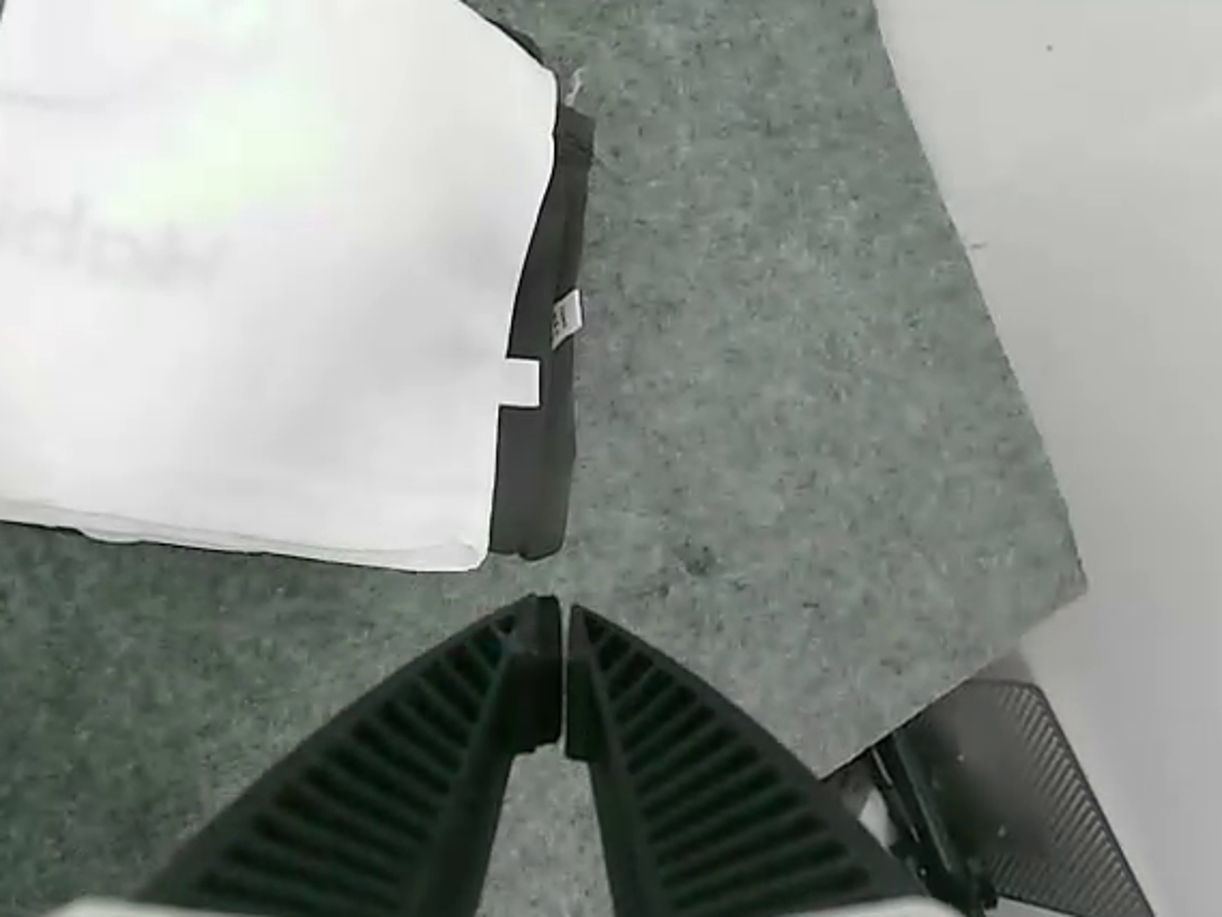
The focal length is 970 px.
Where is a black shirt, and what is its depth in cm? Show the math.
Location: (537, 415)
Edges: (527, 559), (562, 105)
Apparent size = √((562 - 527)² + (559 - 105)²) = 455 px
Actual size ≈ 14.2 cm
Distance from the camera = focal length × actual size / apparent size = 970 × 14.2 / 455 = 30.3 cm
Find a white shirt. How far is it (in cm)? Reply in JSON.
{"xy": [239, 254], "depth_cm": 25.9}
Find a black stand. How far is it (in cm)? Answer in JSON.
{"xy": [1016, 810], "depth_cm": 86.1}
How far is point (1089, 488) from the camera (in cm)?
49.5
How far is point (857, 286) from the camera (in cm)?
42.9
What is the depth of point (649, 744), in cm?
10.4
